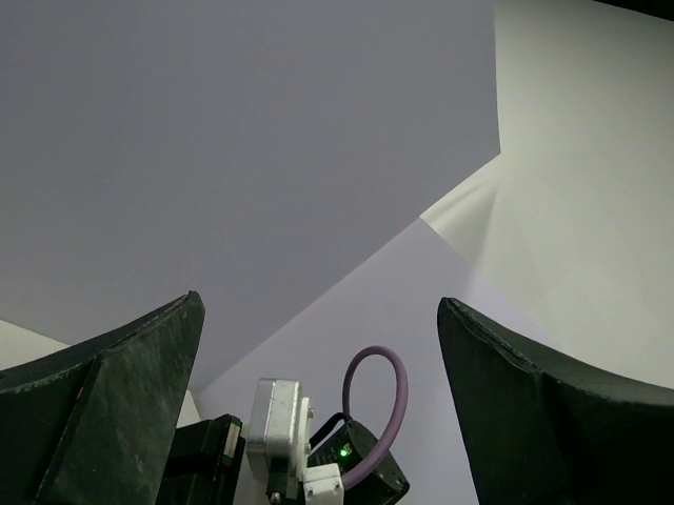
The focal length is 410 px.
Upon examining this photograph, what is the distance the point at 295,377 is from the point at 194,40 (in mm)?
868

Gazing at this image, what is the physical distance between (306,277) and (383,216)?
282 millimetres

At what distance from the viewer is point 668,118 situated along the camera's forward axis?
4.350 ft

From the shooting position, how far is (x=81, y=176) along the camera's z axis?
0.703m

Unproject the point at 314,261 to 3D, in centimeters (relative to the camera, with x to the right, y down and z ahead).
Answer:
(-5.9, 1.7, 115.1)

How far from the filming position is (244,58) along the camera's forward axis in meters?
0.721

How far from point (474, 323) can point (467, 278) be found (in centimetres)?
108.6

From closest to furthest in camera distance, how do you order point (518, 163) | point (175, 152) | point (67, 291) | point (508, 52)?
point (175, 152), point (67, 291), point (518, 163), point (508, 52)

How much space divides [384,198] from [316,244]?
230 millimetres

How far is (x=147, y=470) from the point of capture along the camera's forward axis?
108 millimetres

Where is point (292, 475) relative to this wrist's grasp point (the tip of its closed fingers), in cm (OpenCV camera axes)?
(-1.5, 8.8, 4.8)

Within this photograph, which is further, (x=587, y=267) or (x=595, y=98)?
(x=595, y=98)

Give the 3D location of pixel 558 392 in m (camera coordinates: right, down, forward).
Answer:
(0.038, 0.023, 0.069)

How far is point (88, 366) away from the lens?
0.085 metres

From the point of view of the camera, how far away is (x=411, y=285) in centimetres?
119.3

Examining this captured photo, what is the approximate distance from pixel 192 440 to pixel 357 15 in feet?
2.604

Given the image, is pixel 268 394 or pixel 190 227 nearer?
pixel 268 394

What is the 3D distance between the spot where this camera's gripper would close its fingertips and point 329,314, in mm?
1102

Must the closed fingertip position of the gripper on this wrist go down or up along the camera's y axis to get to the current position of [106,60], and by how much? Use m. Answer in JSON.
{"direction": "up", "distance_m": 0.314}

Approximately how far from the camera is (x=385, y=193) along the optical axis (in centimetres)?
113.5

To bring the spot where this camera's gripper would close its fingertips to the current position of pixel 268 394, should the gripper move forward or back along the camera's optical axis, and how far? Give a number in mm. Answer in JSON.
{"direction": "forward", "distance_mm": 69}

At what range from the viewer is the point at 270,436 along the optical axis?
19.9 centimetres

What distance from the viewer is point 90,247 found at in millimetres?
789

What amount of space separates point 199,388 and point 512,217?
3.605 ft

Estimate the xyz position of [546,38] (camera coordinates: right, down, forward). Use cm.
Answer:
(88.0, -90.8, 170.4)

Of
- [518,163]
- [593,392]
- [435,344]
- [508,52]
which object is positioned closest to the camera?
[593,392]

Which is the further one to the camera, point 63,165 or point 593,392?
point 63,165
